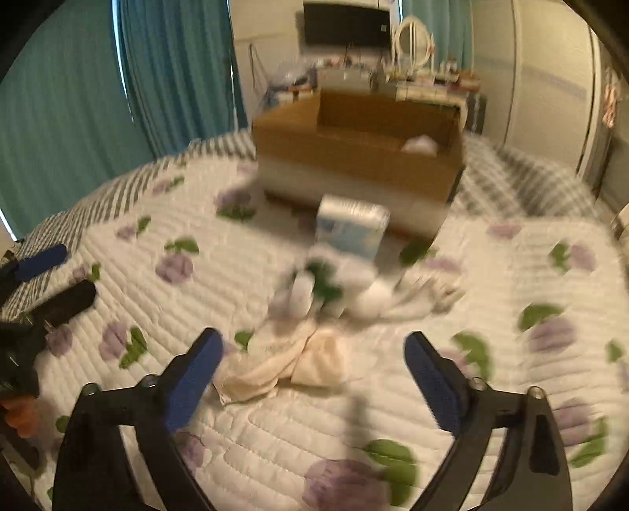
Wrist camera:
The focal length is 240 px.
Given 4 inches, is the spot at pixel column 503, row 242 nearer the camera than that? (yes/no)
No.
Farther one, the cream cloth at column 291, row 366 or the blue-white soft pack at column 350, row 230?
The blue-white soft pack is further.
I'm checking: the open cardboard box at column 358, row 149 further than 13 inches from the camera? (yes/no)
No.
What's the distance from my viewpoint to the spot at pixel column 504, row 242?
It's about 8.8 inches away.
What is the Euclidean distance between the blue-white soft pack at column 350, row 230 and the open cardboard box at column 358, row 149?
I get 3.0 inches.
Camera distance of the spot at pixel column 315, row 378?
Estimated at 5.4 inches.
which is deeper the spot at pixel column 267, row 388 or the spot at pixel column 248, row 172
Probably the spot at pixel column 248, row 172.
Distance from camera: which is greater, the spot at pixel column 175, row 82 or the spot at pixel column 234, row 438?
The spot at pixel column 175, row 82, by depth.
